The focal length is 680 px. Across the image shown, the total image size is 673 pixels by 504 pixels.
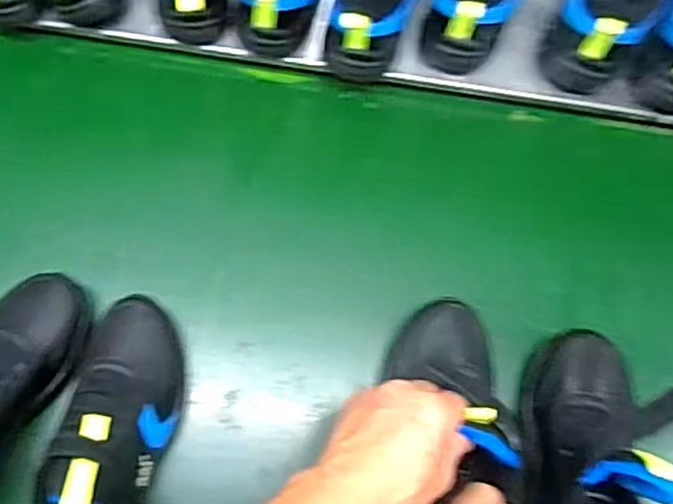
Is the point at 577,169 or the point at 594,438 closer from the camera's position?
the point at 594,438

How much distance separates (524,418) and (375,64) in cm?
36.7

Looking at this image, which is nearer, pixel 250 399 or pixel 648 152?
pixel 250 399

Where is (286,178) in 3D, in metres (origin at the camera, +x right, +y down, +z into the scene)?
(-0.053, -0.075, 0.704)

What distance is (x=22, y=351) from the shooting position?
1.811 feet

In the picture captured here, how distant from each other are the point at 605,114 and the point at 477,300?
0.248 m

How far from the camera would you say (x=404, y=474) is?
421 millimetres

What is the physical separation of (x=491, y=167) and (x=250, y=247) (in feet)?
0.844

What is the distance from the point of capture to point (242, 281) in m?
0.668

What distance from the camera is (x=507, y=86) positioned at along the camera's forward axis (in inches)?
29.62

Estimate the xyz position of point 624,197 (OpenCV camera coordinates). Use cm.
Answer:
(28.6, -5.3, 75.0)

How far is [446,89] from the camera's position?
2.425 feet

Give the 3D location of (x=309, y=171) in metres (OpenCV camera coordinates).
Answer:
(-0.030, -0.083, 0.710)

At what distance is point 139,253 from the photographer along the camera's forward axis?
65.4 cm

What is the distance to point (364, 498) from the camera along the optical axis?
403 mm

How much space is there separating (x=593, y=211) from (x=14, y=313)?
1.901 feet

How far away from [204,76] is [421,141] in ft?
0.793

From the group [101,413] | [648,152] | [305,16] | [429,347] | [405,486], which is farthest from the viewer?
[648,152]

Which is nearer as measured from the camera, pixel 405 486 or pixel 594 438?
pixel 405 486

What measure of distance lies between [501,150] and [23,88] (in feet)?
1.678

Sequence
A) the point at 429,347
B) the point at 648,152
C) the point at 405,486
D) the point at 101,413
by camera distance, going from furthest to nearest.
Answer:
1. the point at 648,152
2. the point at 429,347
3. the point at 101,413
4. the point at 405,486

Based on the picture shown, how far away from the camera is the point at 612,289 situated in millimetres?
709

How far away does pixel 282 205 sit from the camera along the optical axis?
0.698m
